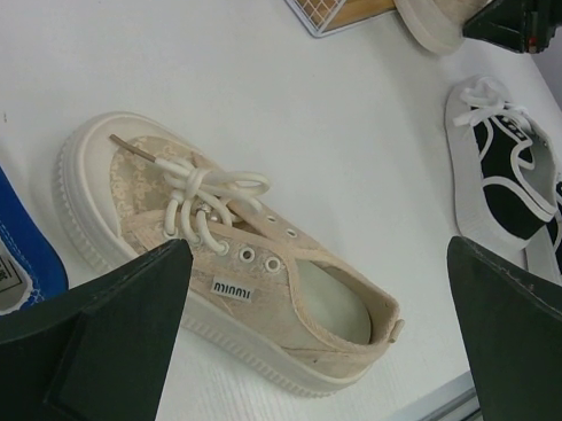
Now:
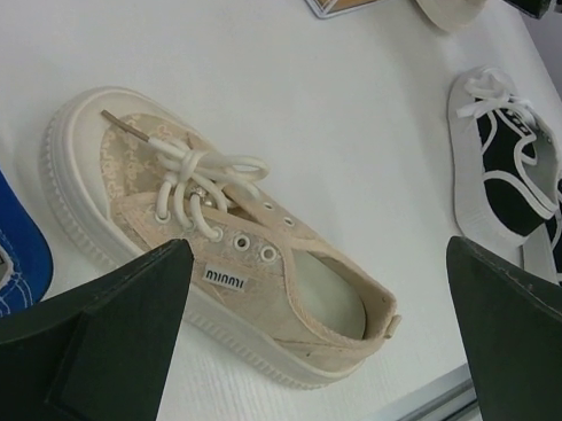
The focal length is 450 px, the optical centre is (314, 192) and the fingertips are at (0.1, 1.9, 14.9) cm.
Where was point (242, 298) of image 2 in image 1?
[249, 308]
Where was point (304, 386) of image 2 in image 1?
[313, 393]
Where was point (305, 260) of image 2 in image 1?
[309, 270]
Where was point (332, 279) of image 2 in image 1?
[335, 287]
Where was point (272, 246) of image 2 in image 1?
[276, 256]
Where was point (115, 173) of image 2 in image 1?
[124, 193]
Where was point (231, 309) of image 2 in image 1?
[239, 319]
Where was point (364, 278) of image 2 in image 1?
[366, 285]
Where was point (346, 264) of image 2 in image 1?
[349, 272]
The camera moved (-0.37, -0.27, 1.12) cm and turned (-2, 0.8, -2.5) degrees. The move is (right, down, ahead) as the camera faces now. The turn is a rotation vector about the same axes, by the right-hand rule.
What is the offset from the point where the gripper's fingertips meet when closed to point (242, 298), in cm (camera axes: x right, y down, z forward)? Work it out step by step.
Match in image 1: (249, 308)
Lens distortion: small
Corrected for the turn = (249, 308) rotated by (2, -0.8, 2.5) degrees = (239, 289)
Shift in y = 289 - 298 = -9 px, too small to triangulate
Estimated depth: about 25.0 cm
Right of the camera = (x - centre x) * depth / focal length = (242 - 314) * 25.0 / 450 = -4.0 cm
Down from the camera = (y - centre y) * depth / focal length = (298 - 192) * 25.0 / 450 = 5.9 cm
From the fingertips = (right, down, depth) - fingertips = (-4.0, 5.9, 25.0) - (0.1, 1.9, 14.9) = (-4.1, 4.0, 10.1) cm
If I closed now, would that point be between the fingertips? no
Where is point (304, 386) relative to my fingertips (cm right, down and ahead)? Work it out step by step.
Match in image 1: (313, 393)
Lens distortion: small, but the shift is too small to rely on once the turn is undone
Estimated depth: about 29.7 cm
Right of the camera = (x - centre x) * depth / focal length = (304 - 314) * 29.7 / 450 = -0.7 cm
Down from the camera = (y - centre y) * depth / focal length = (386 - 192) * 29.7 / 450 = 12.8 cm
From the fingertips = (right, down, depth) - fingertips = (-0.7, 12.8, 29.7) - (0.1, 1.9, 14.9) = (-0.8, 10.9, 14.8) cm
If I closed now, would that point be between the fingertips? no
